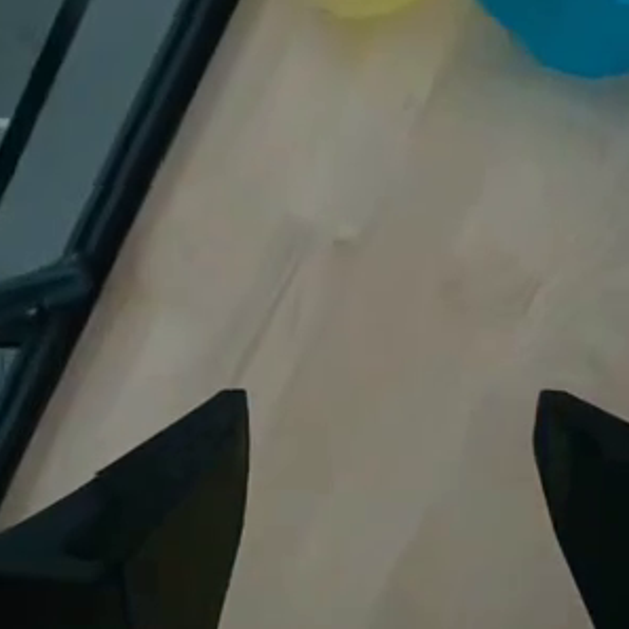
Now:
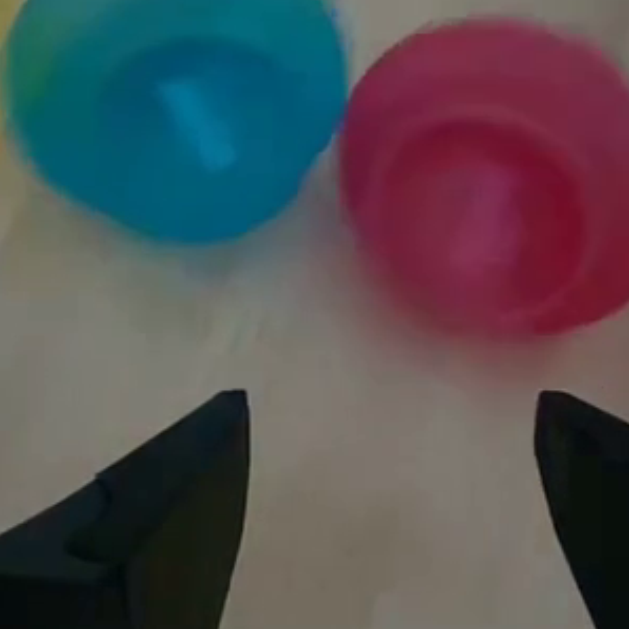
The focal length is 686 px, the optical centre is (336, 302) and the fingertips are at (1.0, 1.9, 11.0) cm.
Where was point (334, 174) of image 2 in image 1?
out of view
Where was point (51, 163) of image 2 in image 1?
[494, 3]
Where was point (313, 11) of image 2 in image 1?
out of view
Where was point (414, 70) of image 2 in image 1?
out of view
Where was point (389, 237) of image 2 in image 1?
out of view
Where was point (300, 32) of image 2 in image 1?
out of view
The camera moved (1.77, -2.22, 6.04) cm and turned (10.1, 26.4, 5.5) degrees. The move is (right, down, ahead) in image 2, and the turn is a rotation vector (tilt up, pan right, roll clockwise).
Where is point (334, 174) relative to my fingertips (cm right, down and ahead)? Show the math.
In image 1: out of view, so can't triangulate
Estimated depth ≈ 27.6 cm
Right of the camera = (x − centre x) × depth / focal length = (334 − 336) × 27.6 / 686 = -0.1 cm
Down from the camera = (y − centre y) × depth / focal length = (174 − 302) × 27.6 / 686 = -5.1 cm
Offset = (right, down, depth) − fingertips = (-0.1, -5.1, 27.6) − (1.0, 1.9, 11.0) = (-1.1, -7.0, 16.6) cm
Between the fingers? no
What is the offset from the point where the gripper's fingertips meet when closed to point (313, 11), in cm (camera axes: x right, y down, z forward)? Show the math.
In image 1: out of view, so can't triangulate
Estimated depth ≈ 24.9 cm
Right of the camera = (x − centre x) × depth / focal length = (313 − 336) × 24.9 / 686 = -0.8 cm
Down from the camera = (y − centre y) × depth / focal length = (11 − 302) × 24.9 / 686 = -10.6 cm
Offset = (right, down, depth) − fingertips = (-0.8, -10.6, 24.9) − (1.0, 1.9, 11.0) = (-1.8, -12.5, 13.9) cm
Between the fingers? no
